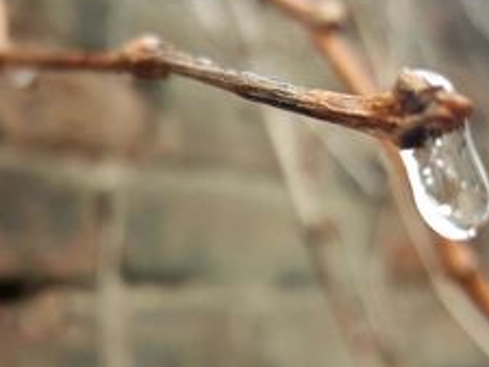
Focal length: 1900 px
Could you tell me how long the clear water drop is in the real world, in inches? Answer in JSON.
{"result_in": 0.6}
What depth would a depth sensor at the camera report for the twig at column 335, row 107, in inches? Answer in JSON.
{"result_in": 6.0}
Say the depth of the branch node at column 427, row 111. Give it in inches. Answer in JSON.
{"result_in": 5.9}
